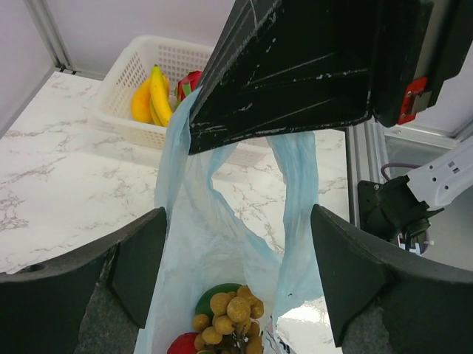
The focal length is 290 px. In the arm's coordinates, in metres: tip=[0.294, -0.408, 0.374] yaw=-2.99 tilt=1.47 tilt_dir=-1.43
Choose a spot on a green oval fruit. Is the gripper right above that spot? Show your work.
Green oval fruit: pixel (202, 307)
Where the gripper would land: (221, 305)
Error right in the image ≈ -0.024 m
Error up in the image ≈ 0.006 m
Image right, in the arm's axes = (cos(yaw), sin(yaw)) = (cos(-2.99), sin(-2.99)) = (-0.989, -0.151)
Image up, in the arm's axes = (-sin(yaw), cos(yaw)) = (0.151, -0.989)
Move = error right × image right + error up × image up = -0.024 × (-0.989, -0.151) + 0.006 × (0.151, -0.989) = (0.025, -0.002) m
Goal = tip + move = (0.294, -0.408) + (0.025, -0.002) = (0.319, -0.410) m
Distance to move = √(0.025² + (-0.002)²) = 0.025 m
Lined up (within 0.02 m)? 0.025 ≥ 0.02, so no
